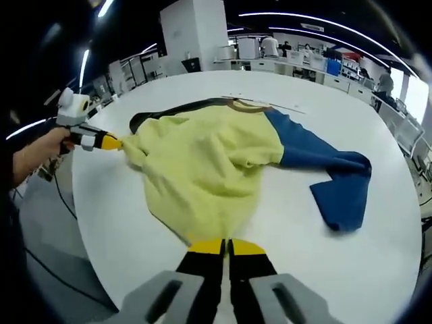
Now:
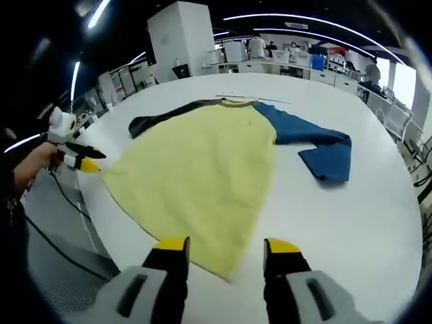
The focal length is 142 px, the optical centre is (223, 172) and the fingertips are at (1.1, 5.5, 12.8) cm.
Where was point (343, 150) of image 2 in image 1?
[360, 184]
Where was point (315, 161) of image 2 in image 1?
[328, 199]
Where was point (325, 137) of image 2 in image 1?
[341, 165]
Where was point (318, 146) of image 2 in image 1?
[333, 177]
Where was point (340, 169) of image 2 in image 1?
[354, 212]
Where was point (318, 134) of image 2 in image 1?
[334, 161]
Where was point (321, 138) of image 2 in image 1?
[337, 166]
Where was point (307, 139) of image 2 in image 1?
[320, 165]
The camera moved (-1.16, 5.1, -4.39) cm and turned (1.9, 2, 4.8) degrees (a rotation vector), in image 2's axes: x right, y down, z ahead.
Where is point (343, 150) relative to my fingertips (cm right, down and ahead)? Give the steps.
Same point in image 1: (360, 184)
Lens distortion: too large to triangulate
Depth ≈ 20.8 cm
Right of the camera ≈ 24.0 cm
Down from the camera ≈ -4.5 cm
Offset = (right, down, depth) - fingertips = (24.0, -4.5, 20.8) - (1.1, 5.5, 12.8) = (22.9, -10.0, 8.0) cm
Between the fingers? no
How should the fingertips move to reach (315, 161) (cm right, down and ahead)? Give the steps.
Same point in image 1: (328, 199)
Lens distortion: too large to triangulate
Depth ≈ 21.1 cm
Right of the camera ≈ 16.1 cm
Down from the camera ≈ -2.0 cm
Offset = (right, down, depth) - fingertips = (16.1, -2.0, 21.1) - (1.1, 5.5, 12.8) = (15.0, -7.5, 8.3) cm
Between the fingers? no
